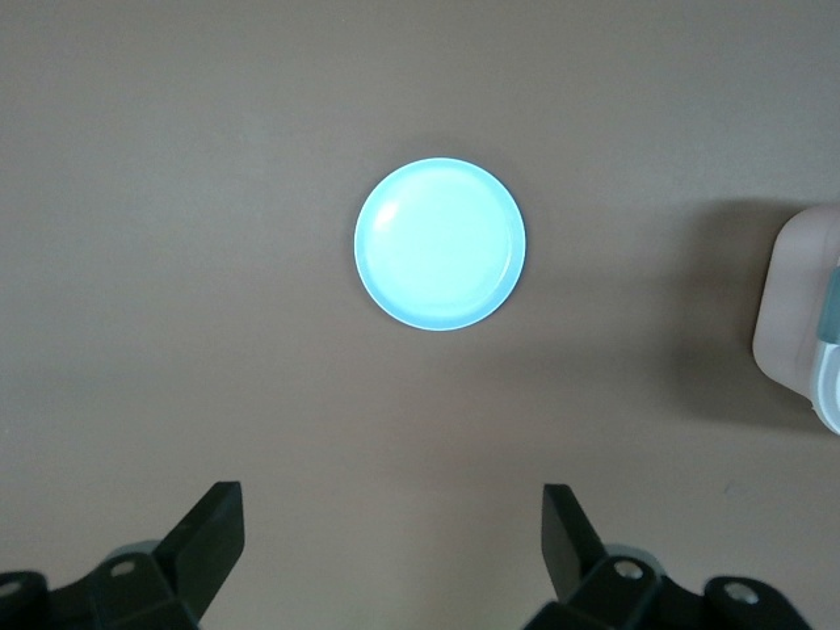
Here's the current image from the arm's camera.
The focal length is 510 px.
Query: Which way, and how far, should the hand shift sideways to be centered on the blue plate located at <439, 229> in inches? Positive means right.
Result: 1.0
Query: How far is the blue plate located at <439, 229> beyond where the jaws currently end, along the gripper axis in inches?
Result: 16.1
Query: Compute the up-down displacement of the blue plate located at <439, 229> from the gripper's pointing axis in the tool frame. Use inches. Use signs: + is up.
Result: 5.0
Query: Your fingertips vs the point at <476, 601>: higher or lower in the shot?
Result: higher
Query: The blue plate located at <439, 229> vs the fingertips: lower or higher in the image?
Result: higher
